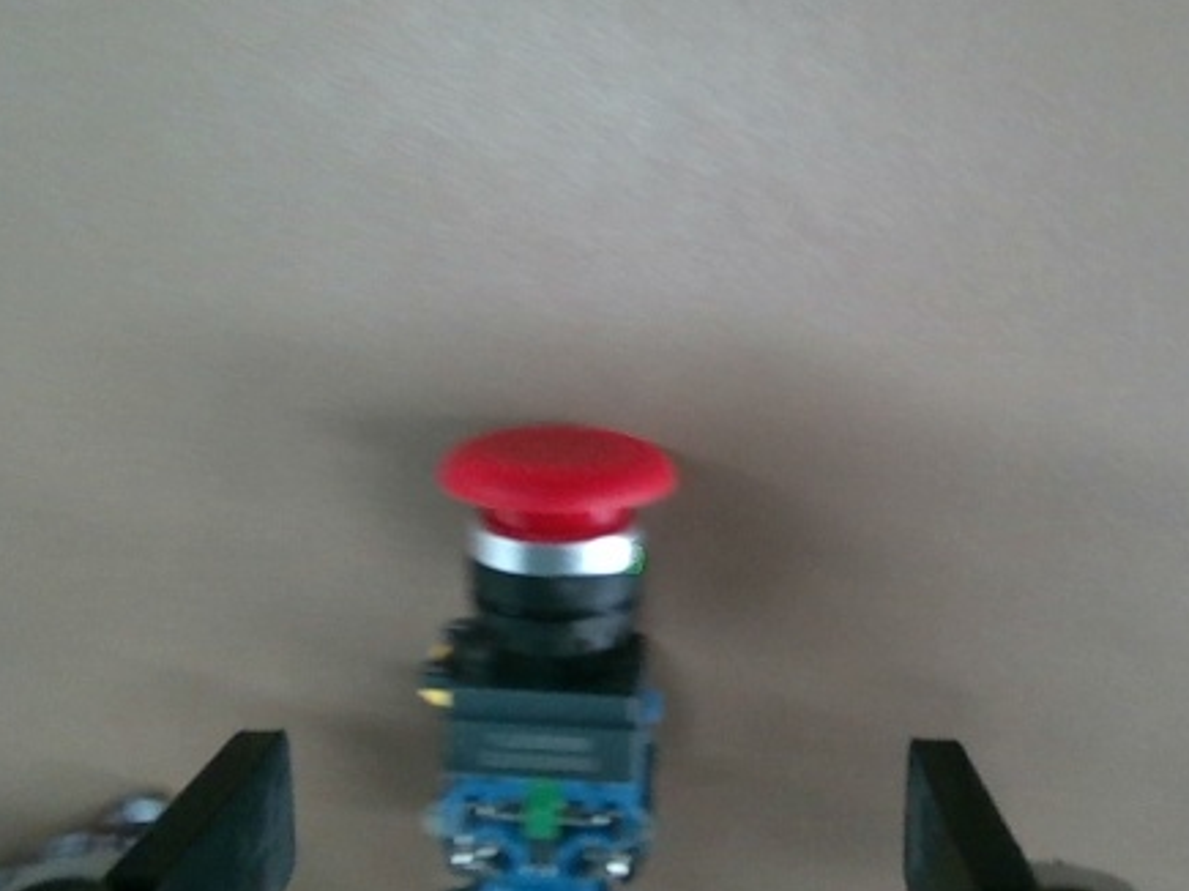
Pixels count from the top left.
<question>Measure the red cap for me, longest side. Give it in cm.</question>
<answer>3.8</answer>
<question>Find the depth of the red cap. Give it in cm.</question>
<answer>17.4</answer>
